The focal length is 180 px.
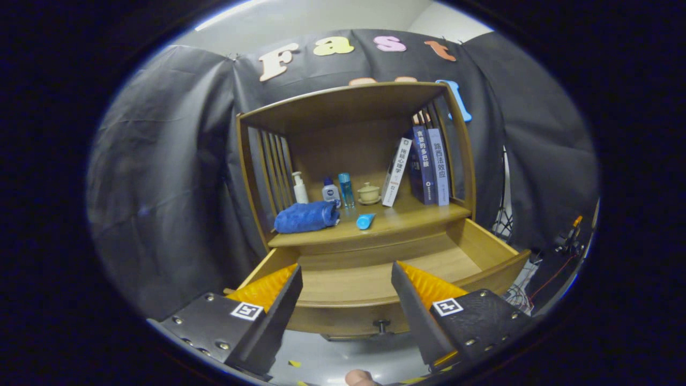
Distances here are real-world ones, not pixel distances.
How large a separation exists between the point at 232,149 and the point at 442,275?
3.243ft

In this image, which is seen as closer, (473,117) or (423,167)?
(423,167)

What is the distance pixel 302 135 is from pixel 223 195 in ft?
1.614

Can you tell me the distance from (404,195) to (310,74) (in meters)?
0.839

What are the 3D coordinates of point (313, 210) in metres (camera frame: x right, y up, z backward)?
(-0.094, -0.034, -0.495)

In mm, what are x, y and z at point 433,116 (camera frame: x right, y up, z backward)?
(285, 314, -458)

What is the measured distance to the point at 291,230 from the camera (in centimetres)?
47.0

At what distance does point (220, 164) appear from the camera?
2.204ft

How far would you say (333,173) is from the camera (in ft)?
2.399

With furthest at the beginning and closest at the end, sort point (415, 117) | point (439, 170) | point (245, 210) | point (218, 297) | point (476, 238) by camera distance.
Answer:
point (245, 210)
point (415, 117)
point (439, 170)
point (476, 238)
point (218, 297)

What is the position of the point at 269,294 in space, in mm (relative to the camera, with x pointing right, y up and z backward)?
(-50, -71, -91)

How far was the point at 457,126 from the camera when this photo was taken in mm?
332

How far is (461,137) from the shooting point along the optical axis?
0.335 metres

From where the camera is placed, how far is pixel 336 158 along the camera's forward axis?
71.5 centimetres

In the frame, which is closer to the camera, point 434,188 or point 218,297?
point 218,297

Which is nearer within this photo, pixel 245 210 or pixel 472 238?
pixel 472 238

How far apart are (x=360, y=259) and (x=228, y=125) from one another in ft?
3.045

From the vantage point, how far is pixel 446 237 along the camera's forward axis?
47.6 cm

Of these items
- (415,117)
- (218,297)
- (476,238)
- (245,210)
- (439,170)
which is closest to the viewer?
(218,297)

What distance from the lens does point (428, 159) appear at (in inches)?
18.52

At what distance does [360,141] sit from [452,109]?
41.9 cm

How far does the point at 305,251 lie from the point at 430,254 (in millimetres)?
378

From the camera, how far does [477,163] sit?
2.336 ft
